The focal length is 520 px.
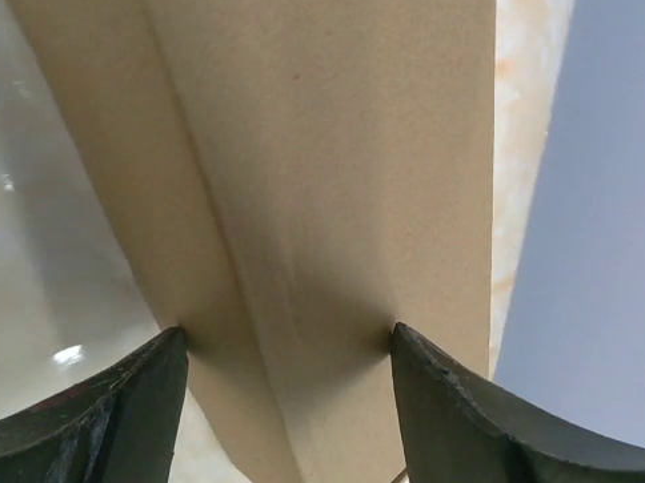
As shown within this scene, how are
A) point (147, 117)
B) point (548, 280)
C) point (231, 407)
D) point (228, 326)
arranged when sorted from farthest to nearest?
point (548, 280) → point (231, 407) → point (228, 326) → point (147, 117)

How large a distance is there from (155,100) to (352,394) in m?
0.092

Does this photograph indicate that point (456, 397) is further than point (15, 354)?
No

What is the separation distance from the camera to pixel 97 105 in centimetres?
10.4

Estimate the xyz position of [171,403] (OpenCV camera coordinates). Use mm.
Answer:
(-37, 39, 124)

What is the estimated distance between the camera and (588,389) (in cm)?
37.1

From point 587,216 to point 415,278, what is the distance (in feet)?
0.811

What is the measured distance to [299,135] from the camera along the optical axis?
10.2 centimetres

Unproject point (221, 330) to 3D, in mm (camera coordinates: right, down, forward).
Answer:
(-24, 21, 123)

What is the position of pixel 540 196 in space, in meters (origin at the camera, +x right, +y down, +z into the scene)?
(0.129, -0.027, 0.315)

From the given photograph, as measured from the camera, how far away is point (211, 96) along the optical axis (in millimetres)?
88

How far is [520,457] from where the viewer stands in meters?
0.066

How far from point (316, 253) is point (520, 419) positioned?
0.053 m

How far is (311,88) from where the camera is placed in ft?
0.332

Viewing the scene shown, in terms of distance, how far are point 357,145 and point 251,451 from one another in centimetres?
10.8

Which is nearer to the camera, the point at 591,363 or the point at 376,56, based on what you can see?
the point at 376,56

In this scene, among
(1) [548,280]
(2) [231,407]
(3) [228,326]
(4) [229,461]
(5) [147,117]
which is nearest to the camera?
(5) [147,117]

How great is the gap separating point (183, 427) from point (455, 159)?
125 mm

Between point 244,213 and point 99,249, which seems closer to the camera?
point 244,213

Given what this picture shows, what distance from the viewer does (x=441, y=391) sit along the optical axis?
99 millimetres

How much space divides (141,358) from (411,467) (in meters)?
0.068

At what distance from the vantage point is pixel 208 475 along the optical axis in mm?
192

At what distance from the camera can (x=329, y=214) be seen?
11.4cm
